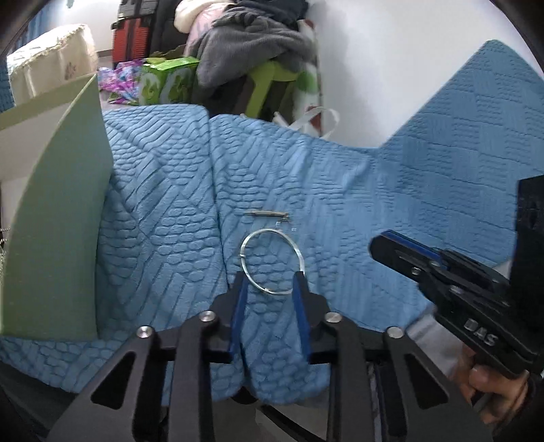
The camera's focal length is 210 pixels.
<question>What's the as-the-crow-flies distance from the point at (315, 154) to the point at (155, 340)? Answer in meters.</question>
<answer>Just about 0.322 m.</answer>
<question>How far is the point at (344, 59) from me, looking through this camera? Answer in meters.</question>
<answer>I'd estimate 0.518 m.</answer>
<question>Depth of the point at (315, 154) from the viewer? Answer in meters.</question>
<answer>Roughly 0.318 m from the viewpoint.</answer>
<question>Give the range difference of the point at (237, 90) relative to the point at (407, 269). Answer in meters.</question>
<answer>Close to 0.463 m.</answer>
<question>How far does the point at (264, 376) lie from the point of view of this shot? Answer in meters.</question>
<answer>Depth: 0.136 m.</answer>
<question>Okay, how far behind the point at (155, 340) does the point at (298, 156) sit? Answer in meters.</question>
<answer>0.227 m more distance.</answer>
